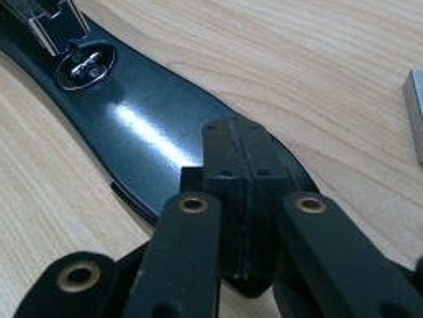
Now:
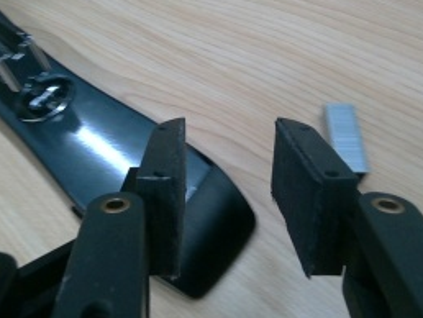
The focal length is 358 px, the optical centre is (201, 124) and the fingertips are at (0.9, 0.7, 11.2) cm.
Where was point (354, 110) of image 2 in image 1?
out of view
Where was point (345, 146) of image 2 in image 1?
out of view
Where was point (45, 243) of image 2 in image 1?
[82, 221]
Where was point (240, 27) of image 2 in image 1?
out of view
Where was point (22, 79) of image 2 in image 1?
[59, 41]
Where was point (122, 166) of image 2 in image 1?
[167, 139]
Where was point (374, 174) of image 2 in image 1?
out of view
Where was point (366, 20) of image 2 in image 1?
out of view
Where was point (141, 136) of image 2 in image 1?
[189, 105]
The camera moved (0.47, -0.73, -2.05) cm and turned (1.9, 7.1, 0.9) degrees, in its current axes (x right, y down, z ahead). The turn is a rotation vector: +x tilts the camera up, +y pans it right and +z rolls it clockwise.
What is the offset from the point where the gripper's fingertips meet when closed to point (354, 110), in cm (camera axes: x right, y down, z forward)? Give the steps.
In image 1: out of view, so can't triangulate
Depth: about 15.7 cm
Right of the camera = (x - centre x) * depth / focal length = (354 - 201) * 15.7 / 358 = 6.7 cm
Down from the camera = (y - centre y) * depth / focal length = (110 - 124) * 15.7 / 358 = -0.6 cm
Offset = (right, down, depth) - fingertips = (6.7, -0.6, 15.7) - (0.9, 0.7, 11.2) = (5.8, -1.3, 4.5) cm
Between the fingers? no
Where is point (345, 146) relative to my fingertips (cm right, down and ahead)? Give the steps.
In image 1: out of view, so can't triangulate
Depth: about 14.7 cm
Right of the camera = (x - centre x) * depth / focal length = (345 - 201) * 14.7 / 358 = 5.9 cm
Down from the camera = (y - centre y) * depth / focal length = (146 - 124) * 14.7 / 358 = 0.9 cm
Offset = (right, down, depth) - fingertips = (5.9, 0.9, 14.7) - (0.9, 0.7, 11.2) = (5.0, 0.2, 3.5) cm
Between the fingers? no
